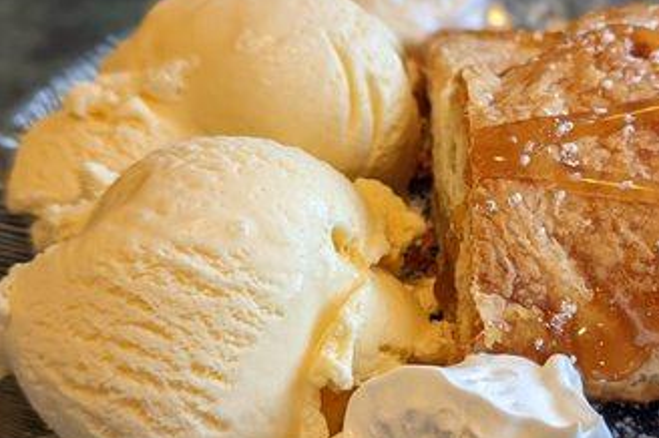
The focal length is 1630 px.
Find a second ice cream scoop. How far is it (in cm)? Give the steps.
Position in the image: (207, 318)
Edges: (27, 394), (412, 222)
Size in pixels = sqrt((412 - 27)^2 + (394 - 222)^2) = 422 px
Physical size ≈ 7.1 cm
Distance from the camera = focal length * physical size / size in pixels = 1630 * 7.1 / 422 = 27.4 cm
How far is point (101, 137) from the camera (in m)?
0.31
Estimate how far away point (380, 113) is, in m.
0.32
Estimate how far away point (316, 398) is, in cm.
27.9
